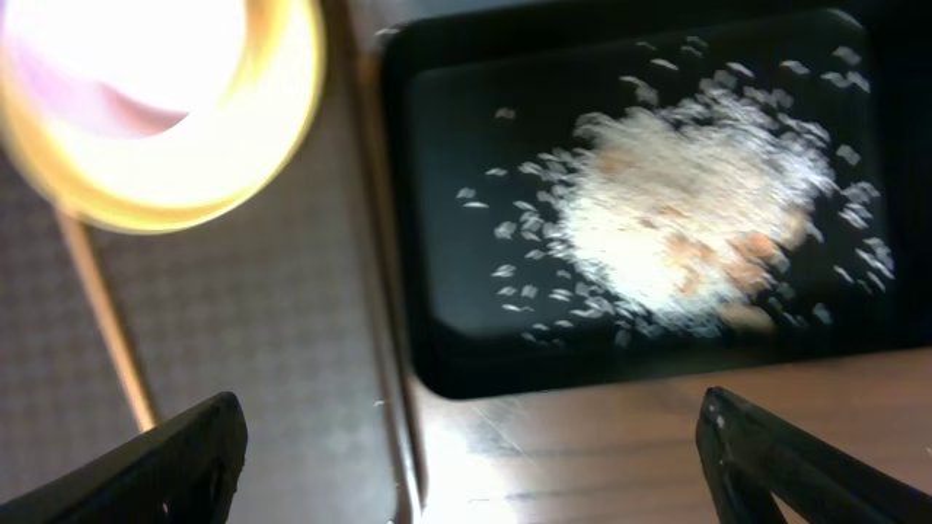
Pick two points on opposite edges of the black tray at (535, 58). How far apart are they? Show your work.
Actual span ≈ 27.2 cm
Edge pixels: (396, 210), (922, 163)
Span in the image = √((922 - 396)² + (210 - 163)²) = 528 px
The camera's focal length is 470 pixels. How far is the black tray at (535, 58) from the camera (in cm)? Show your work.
Distance from the camera = focal length × actual span / span in the image = 470 × 27.2 / 528 = 24.2 cm
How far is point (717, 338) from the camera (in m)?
0.260
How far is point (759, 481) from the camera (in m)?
0.073
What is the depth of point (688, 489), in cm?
26.9
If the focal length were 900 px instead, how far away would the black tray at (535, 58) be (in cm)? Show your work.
Distance from the camera = focal length × actual span / span in the image = 900 × 27.2 / 528 = 46.4 cm
